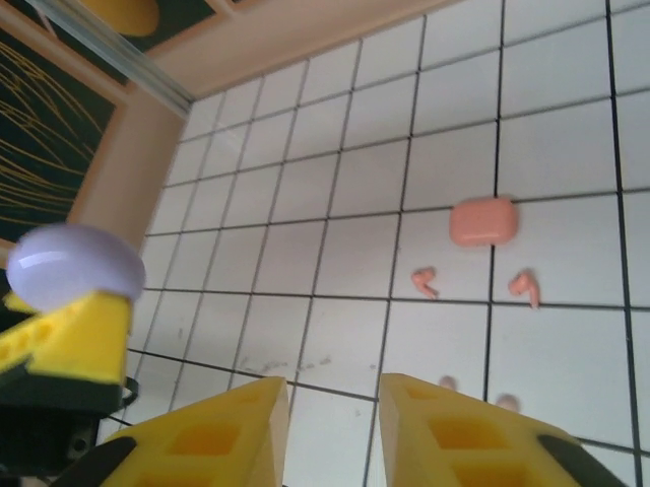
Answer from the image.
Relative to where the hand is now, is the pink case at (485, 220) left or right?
It's right for the pink case at (485, 220).
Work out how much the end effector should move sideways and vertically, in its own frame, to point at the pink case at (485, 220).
Shift 0.146 m right and 0.070 m down.
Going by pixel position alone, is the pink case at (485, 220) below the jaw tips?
No.
